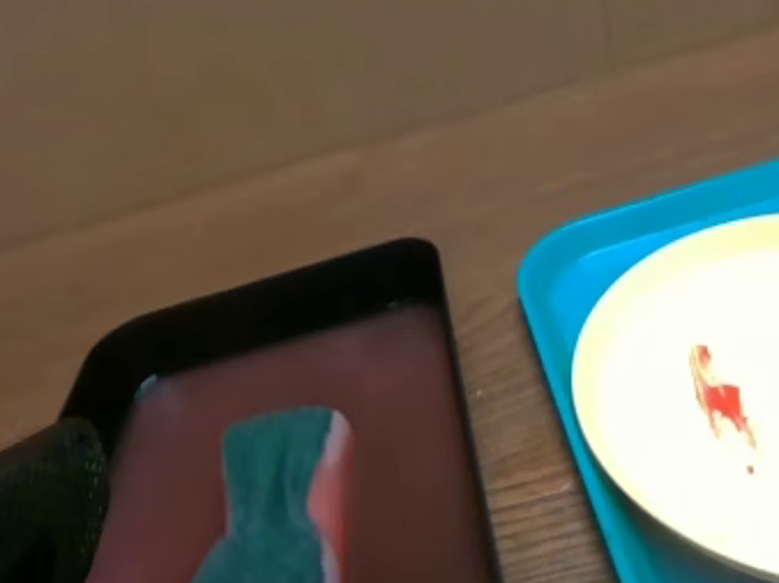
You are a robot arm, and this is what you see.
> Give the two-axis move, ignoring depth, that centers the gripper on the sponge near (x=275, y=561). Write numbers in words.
left by sixty-eight millimetres, then down by one hundred fifty-eight millimetres
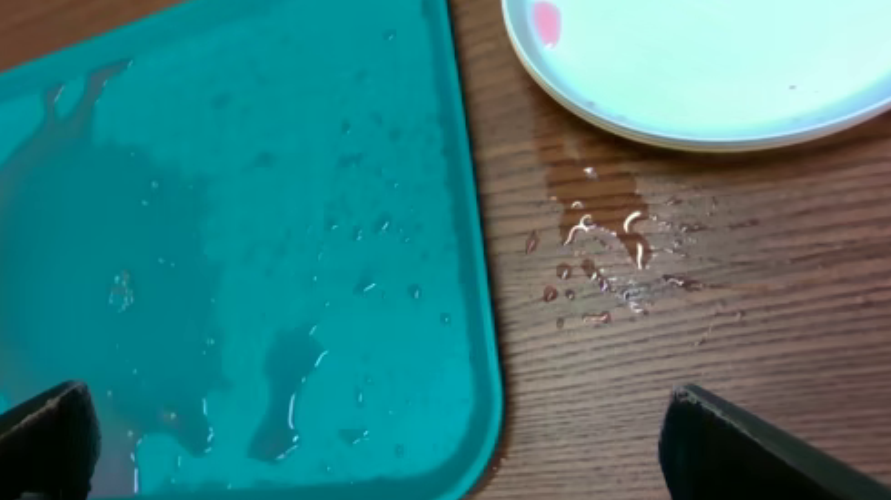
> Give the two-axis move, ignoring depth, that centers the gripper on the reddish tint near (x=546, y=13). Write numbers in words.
right by eighty-one millimetres, then up by thirty-five millimetres
